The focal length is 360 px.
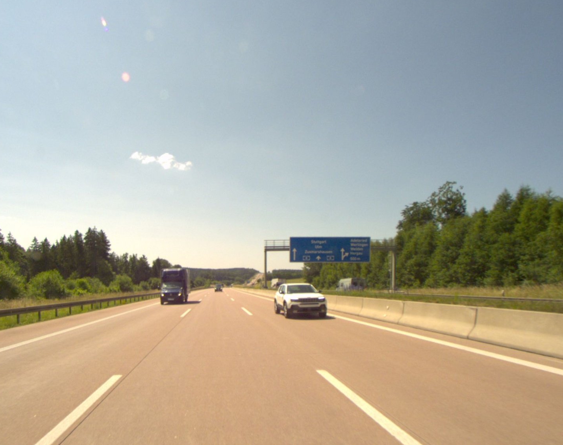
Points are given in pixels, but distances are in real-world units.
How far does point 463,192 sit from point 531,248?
32.6 metres

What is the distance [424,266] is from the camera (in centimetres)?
7155

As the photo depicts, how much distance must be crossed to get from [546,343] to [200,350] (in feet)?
23.6

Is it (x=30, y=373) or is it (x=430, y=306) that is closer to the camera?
(x=30, y=373)

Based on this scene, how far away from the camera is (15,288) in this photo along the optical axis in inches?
1638

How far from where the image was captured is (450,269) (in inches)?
2387

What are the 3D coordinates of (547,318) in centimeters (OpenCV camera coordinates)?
(532, 208, 837)

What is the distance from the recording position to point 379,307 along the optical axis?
49.4 ft

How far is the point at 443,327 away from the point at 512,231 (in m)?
50.3

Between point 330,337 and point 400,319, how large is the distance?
3.63m

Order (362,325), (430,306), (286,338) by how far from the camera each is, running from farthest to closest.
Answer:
(362,325), (430,306), (286,338)

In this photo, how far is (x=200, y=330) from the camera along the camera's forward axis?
12336 millimetres

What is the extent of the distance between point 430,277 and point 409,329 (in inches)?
2498

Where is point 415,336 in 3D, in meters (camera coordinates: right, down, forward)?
(3.76, 3.39, 10.99)

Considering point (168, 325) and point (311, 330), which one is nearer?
point (311, 330)

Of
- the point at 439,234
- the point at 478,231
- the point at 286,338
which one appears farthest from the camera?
the point at 439,234

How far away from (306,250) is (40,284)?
41312 millimetres

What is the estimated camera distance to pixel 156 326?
1367cm

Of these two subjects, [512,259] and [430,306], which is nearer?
[430,306]

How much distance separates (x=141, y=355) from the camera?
783cm

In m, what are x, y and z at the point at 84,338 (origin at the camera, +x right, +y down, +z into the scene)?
(-6.48, 3.73, 10.35)

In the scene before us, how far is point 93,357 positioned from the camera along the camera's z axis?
7481 mm

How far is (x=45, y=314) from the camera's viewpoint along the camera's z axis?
19219 millimetres
